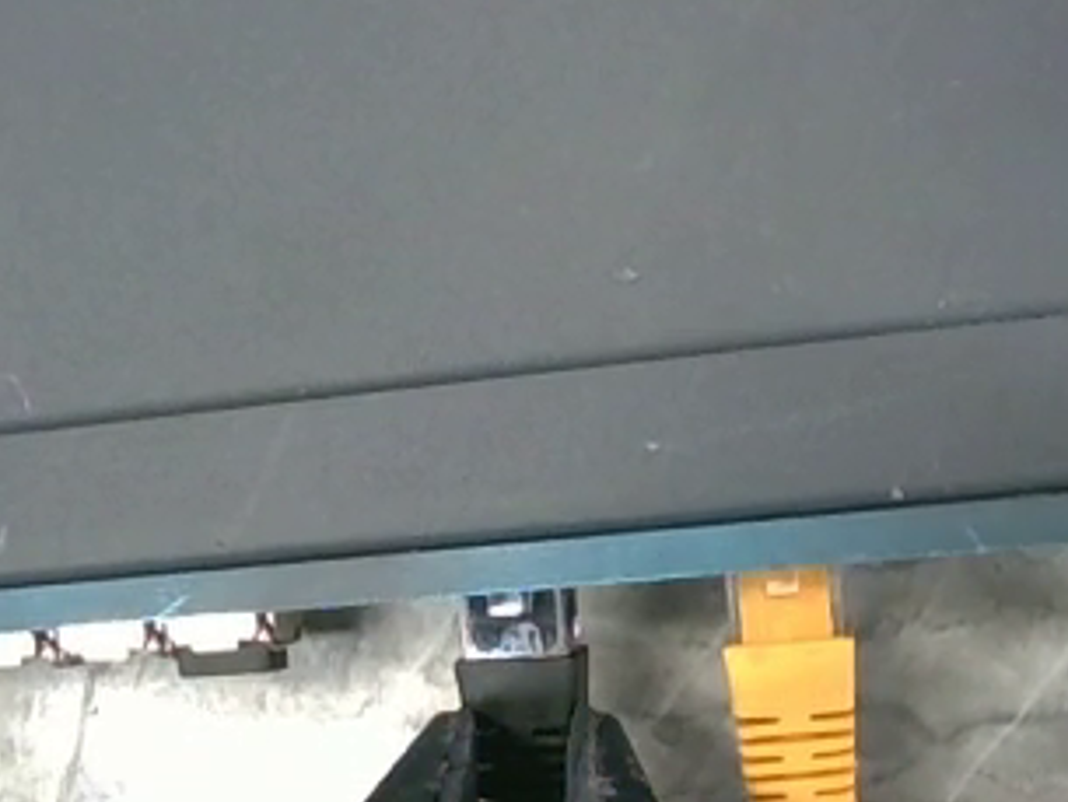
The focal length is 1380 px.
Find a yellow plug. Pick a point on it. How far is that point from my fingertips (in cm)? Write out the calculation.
Where the fingertips would meet: pixel (522, 748), depth ~ 14.9 cm
Yellow plug: pixel (793, 670), depth ~ 14.0 cm
Ahead = object depth - fingertip depth = 14.0 - 14.9 = -0.9 cm
Right of the fingertips ~ 2.8 cm
Down from the fingertips ~ -0.9 cm
Distance = sqrt(ahead**2 + right**2 + down**2) = sqrt((-0.9)**2 + 2.8**2 + (-0.9)**2) = 3.1 cm
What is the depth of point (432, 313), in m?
0.132
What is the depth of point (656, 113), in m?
0.127
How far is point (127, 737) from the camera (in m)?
0.187
